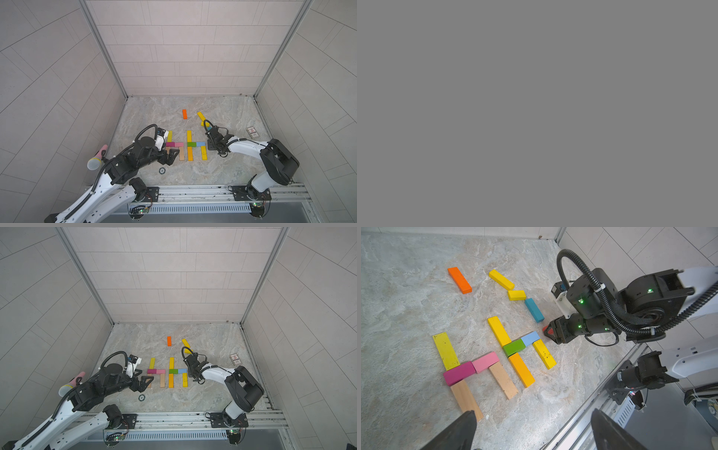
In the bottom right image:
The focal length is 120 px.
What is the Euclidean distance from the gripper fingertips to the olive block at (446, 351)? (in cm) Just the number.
28.2

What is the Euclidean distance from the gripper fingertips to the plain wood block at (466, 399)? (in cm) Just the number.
23.0

